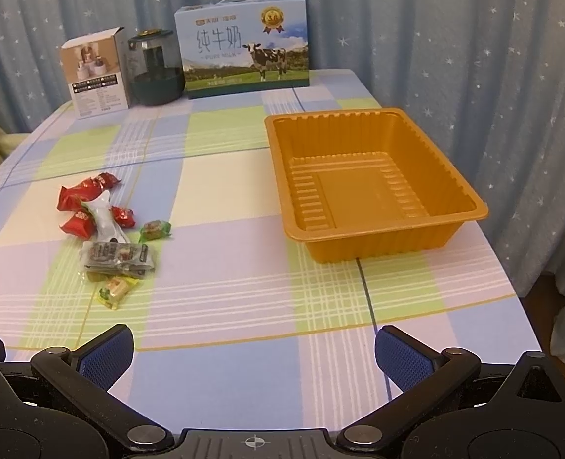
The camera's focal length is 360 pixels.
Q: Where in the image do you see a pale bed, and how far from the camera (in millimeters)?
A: No pale bed in view, so I can't say.
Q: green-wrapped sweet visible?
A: Yes
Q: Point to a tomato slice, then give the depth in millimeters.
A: I can't see the tomato slice here.
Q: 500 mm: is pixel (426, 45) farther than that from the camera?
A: Yes
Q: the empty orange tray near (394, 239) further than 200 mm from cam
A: Yes
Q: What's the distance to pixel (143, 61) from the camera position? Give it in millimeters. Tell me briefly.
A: It's about 641 mm away.
